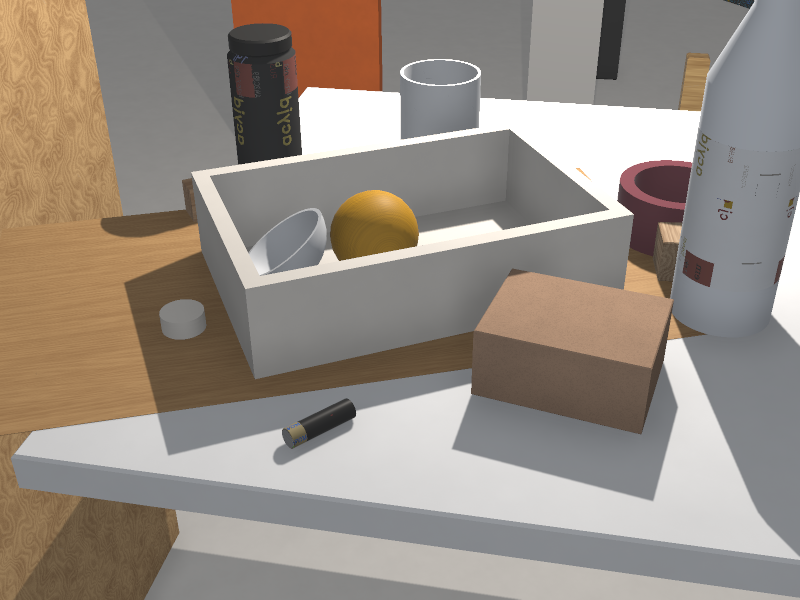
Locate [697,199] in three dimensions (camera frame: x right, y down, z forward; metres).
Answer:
(0.213, -0.072, 0.696)

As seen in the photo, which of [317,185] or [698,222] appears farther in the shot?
[317,185]

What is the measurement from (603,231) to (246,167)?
0.300 metres

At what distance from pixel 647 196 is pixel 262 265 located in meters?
0.330

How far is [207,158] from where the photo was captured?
305.7cm

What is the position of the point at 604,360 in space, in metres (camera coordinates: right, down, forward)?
(0.130, 0.038, 0.616)

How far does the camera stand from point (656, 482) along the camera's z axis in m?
0.597

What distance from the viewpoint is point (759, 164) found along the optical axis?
655 mm

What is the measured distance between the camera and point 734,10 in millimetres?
4417

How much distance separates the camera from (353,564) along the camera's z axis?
1632 millimetres

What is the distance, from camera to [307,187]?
839 mm

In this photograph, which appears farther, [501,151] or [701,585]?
[701,585]

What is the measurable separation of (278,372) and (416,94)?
32.8cm

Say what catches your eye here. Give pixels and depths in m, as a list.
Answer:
- jar [264, 92]: 0.884 m
- bowl [289, 241]: 0.814 m

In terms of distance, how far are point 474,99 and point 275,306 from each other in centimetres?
34.2

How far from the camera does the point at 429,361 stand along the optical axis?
70.6 centimetres

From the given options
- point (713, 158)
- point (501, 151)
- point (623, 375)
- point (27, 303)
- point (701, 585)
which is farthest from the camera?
point (701, 585)

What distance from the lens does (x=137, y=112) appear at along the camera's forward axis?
3397 millimetres
